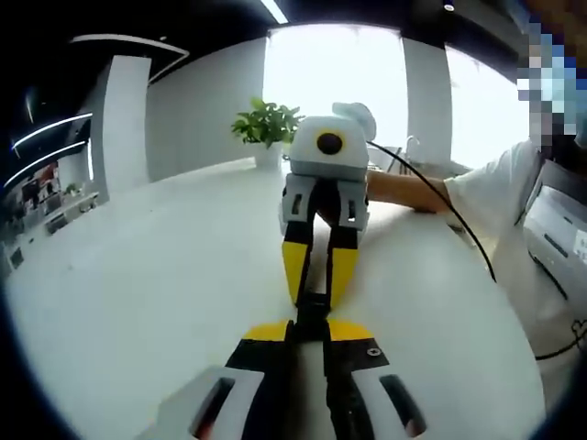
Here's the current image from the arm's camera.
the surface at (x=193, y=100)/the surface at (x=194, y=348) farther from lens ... the surface at (x=193, y=100)
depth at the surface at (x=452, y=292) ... 14.5 cm
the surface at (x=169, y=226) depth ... 28.2 cm
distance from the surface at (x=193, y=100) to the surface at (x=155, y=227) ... 313.9 cm
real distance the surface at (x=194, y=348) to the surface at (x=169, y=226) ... 25.7 cm
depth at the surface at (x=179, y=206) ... 38.6 cm
